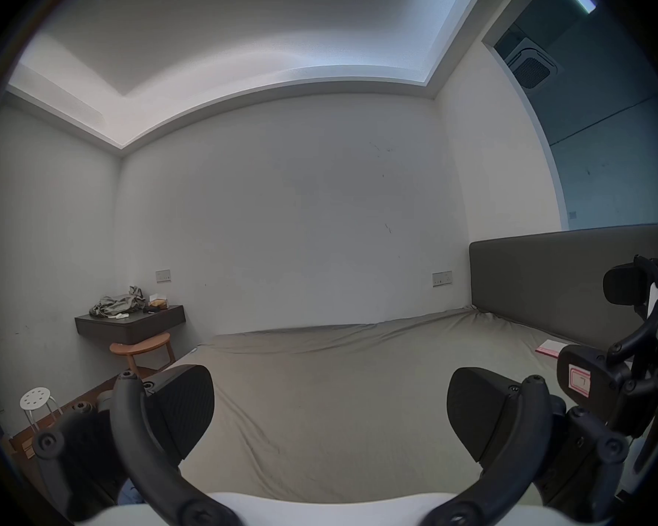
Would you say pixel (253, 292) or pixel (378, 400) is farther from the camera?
pixel (253, 292)

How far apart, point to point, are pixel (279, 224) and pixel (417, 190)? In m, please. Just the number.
1.02

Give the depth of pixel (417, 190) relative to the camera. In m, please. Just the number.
1.40

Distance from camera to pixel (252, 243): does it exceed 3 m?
No.

